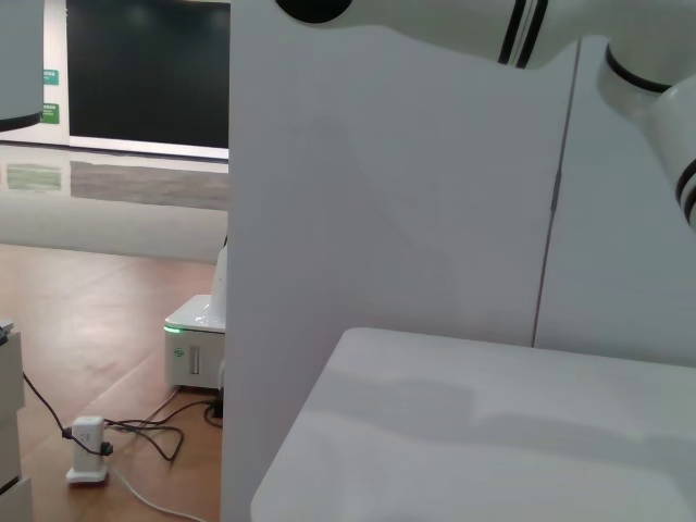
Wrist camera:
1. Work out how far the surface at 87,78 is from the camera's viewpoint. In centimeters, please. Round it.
451 centimeters
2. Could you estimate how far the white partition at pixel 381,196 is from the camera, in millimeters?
770 millimeters
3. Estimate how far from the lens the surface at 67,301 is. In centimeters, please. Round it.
294 centimeters
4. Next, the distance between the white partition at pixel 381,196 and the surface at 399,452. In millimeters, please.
350 millimeters
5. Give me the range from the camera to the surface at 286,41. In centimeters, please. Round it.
75 centimeters
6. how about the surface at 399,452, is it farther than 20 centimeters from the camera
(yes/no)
yes
